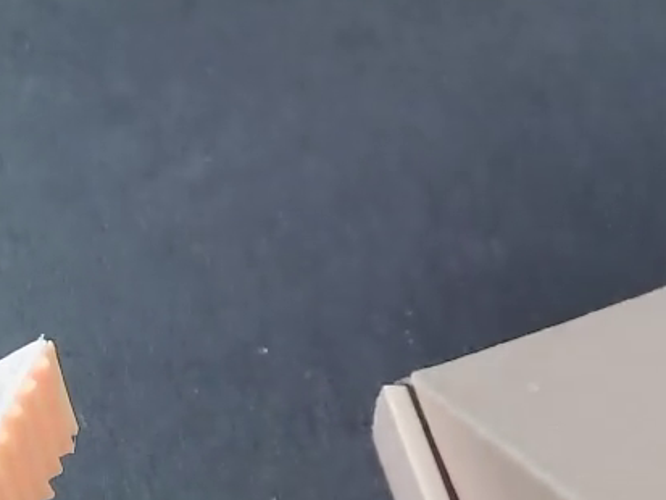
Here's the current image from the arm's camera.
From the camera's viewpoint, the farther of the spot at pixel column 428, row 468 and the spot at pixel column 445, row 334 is the spot at pixel column 445, row 334.
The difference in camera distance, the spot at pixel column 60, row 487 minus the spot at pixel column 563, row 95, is -0.06 m.
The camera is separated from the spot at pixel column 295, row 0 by 0.37 m.
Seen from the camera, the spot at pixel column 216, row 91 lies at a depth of 0.36 m.
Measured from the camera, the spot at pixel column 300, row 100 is 0.35 m away.
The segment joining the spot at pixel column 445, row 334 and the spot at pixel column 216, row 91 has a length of 0.13 m.
